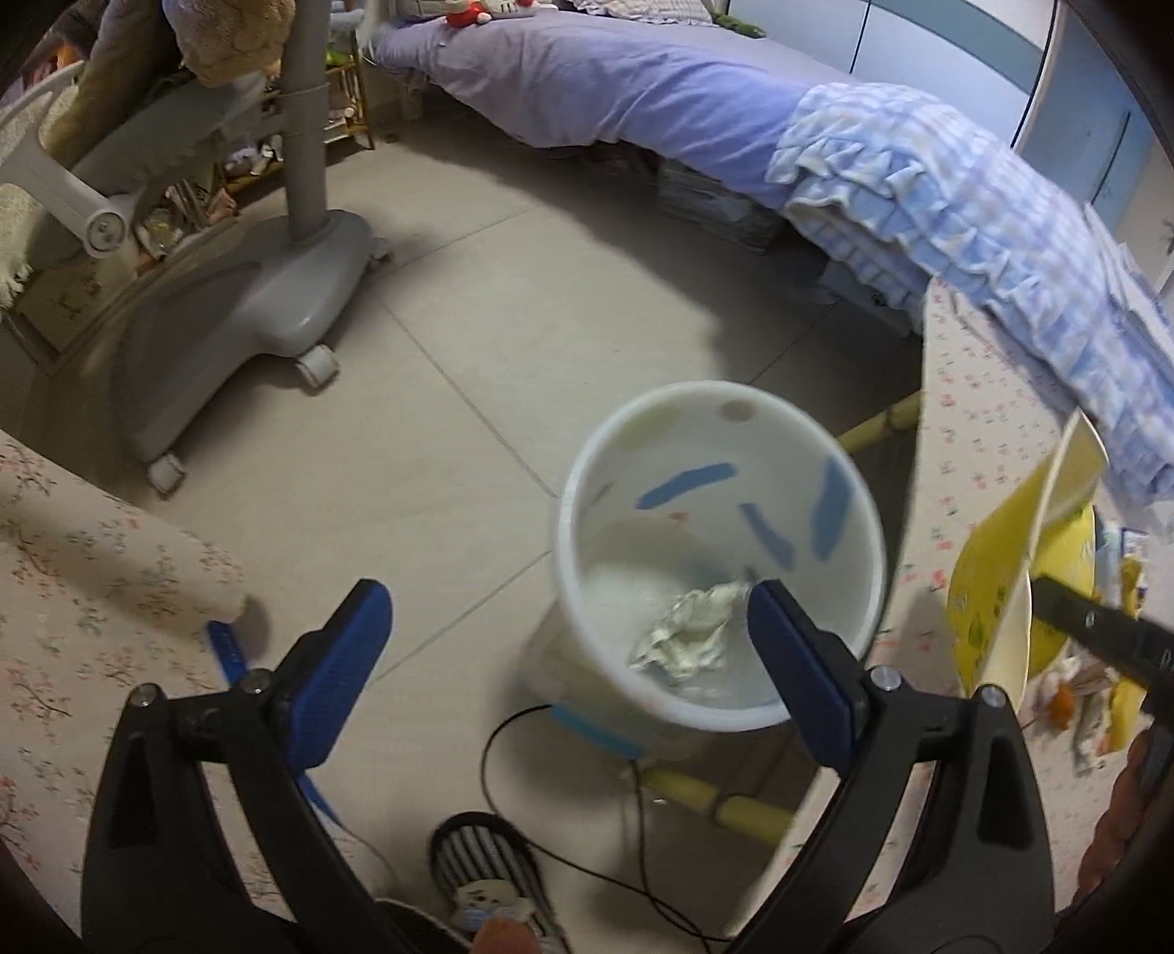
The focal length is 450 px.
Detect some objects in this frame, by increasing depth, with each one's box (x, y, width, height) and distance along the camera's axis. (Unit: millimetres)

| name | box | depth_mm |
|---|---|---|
| crumpled white tissue | [629, 583, 122, 99] | 311 |
| white plastic bucket | [555, 382, 331, 350] | 341 |

